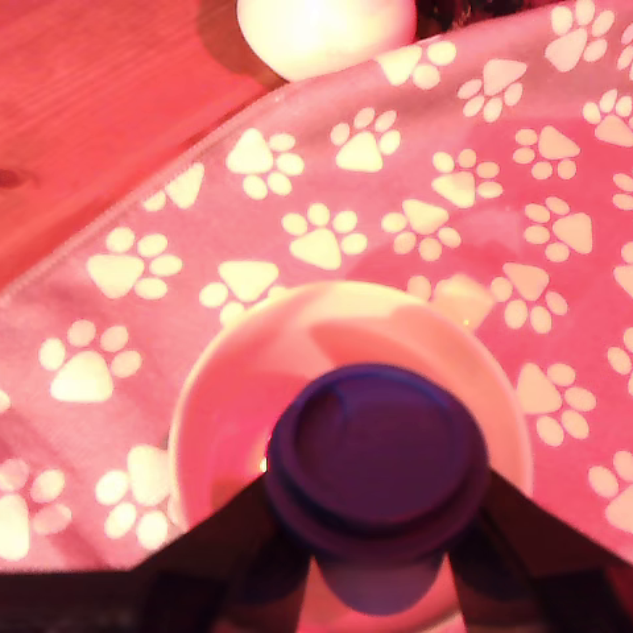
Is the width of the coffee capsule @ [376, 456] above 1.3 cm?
Yes.

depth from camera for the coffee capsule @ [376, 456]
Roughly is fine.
9 cm.

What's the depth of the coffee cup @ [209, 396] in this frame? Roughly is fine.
14 cm.

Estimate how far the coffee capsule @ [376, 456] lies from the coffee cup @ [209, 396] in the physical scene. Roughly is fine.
7 cm.

